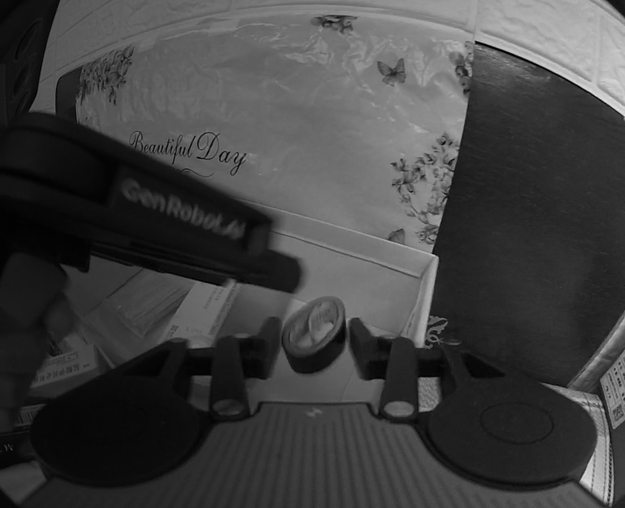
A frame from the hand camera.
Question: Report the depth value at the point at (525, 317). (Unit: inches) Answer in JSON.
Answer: {"estimate_in": 7.4}

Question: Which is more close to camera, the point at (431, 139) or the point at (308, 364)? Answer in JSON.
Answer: {"estimate": "point at (308, 364)"}

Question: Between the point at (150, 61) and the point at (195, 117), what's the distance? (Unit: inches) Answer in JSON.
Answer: {"estimate_in": 3.7}

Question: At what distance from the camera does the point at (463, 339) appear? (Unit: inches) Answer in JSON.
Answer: {"estimate_in": 8.7}

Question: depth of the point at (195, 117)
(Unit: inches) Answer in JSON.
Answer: {"estimate_in": 8.7}

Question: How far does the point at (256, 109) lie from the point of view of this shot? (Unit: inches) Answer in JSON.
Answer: {"estimate_in": 7.8}

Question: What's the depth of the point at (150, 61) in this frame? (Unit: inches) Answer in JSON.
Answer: {"estimate_in": 8.2}

